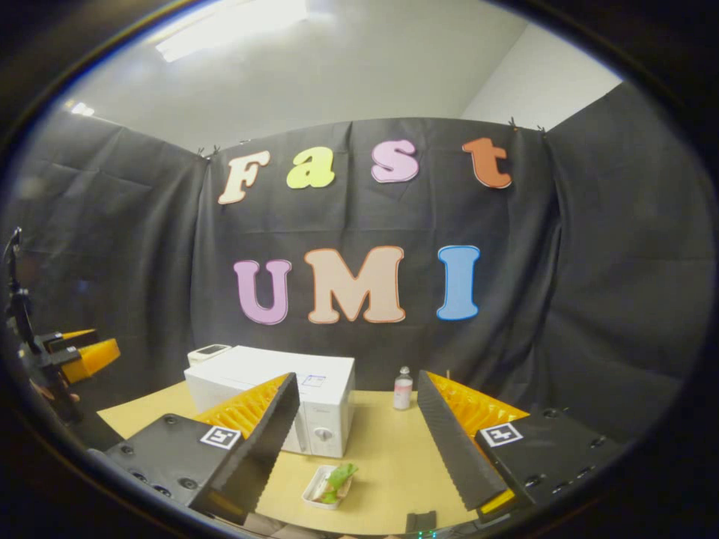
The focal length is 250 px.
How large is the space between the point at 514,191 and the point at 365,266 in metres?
0.74

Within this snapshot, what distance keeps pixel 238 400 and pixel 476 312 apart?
0.90 meters

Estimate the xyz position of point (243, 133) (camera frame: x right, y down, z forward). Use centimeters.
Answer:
(-74.9, -100.8, 119.3)

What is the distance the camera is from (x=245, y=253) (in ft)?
3.22

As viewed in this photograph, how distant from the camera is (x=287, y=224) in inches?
37.69

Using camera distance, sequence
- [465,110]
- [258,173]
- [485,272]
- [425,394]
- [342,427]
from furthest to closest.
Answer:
1. [465,110]
2. [258,173]
3. [485,272]
4. [342,427]
5. [425,394]

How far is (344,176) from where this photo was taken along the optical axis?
3.088ft

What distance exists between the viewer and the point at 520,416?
7.1cm

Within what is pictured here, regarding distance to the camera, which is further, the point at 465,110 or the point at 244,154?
the point at 465,110

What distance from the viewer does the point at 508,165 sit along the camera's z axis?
0.82 metres

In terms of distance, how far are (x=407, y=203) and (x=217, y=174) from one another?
1.03 m

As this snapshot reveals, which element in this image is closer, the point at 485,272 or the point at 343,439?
the point at 343,439

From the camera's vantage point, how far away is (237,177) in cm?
104.2

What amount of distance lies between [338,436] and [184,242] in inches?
46.30

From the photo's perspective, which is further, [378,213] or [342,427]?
[378,213]

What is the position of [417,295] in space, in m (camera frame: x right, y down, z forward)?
(0.215, 0.108, 0.866)

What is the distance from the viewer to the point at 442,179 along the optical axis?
87.9 cm

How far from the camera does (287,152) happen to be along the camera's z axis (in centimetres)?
100.8

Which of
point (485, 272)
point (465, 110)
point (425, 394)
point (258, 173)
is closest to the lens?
point (425, 394)

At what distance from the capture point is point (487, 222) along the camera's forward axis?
834mm

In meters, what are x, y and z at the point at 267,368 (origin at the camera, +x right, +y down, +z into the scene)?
(-0.259, 0.314, 0.585)

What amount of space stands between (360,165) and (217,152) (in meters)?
0.92

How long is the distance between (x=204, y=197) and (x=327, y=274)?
88.6 cm
